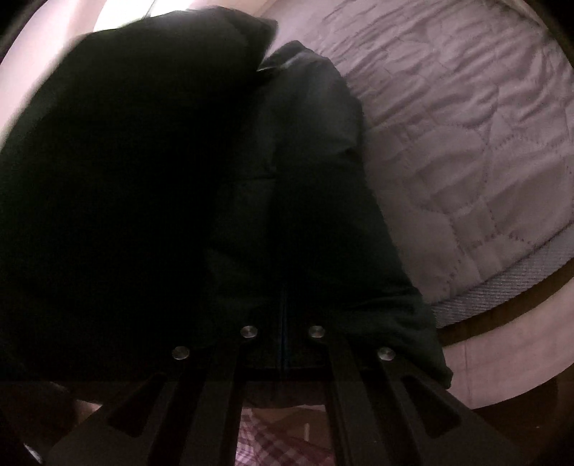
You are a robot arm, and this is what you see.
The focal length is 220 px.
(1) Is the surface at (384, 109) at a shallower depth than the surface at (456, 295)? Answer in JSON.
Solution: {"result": false}
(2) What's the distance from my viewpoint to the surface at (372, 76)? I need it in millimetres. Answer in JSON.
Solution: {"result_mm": 186}
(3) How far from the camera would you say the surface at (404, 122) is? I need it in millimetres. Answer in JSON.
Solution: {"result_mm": 151}
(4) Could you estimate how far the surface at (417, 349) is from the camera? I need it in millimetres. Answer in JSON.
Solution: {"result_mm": 76}
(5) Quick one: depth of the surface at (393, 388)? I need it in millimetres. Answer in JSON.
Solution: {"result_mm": 49}
